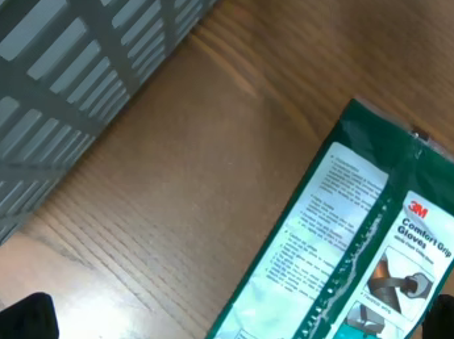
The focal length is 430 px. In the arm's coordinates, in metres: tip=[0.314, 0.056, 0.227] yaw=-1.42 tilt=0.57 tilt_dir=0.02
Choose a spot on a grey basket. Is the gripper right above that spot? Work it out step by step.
Grey basket: at (11, 88)
Spot straight below the gripper: (211, 245)
Offset right in the image ≈ -0.071 m
Offset up in the image ≈ 0.063 m
Image right, in the arm's axes = (cos(yaw), sin(yaw)) = (cos(-1.42), sin(-1.42)) = (0.150, -0.989)
Image up, in the arm's axes = (-sin(yaw), cos(yaw)) = (0.989, 0.150)
Move = offset right * image right + offset up * image up = -0.071 * (0.150, -0.989) + 0.063 * (0.989, 0.150) = (0.052, 0.080) m
Goal = tip + move = (0.314, 0.056) + (0.052, 0.080) = (0.366, 0.136) m
Distance to move = sqrt(0.052^2 + 0.080^2) = 0.095 m
Lined up (within 0.02 m)? 0.095 >= 0.02, so no
